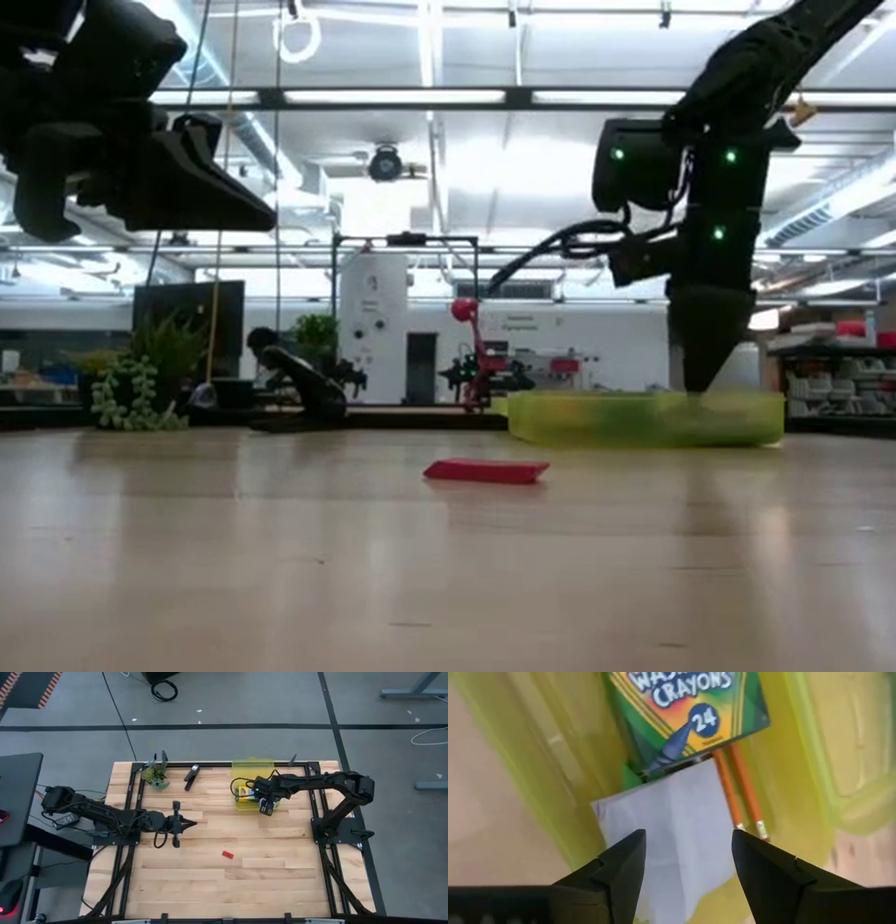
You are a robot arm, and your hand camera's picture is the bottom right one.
[request] How does the arm need to move the fingertips, in the gripper frame, to reach the crayon box at column 686, row 707? Give it in centimeters. Number only. Positive means left and down and forward.
[reply] (0.4, -5.9, 1.4)
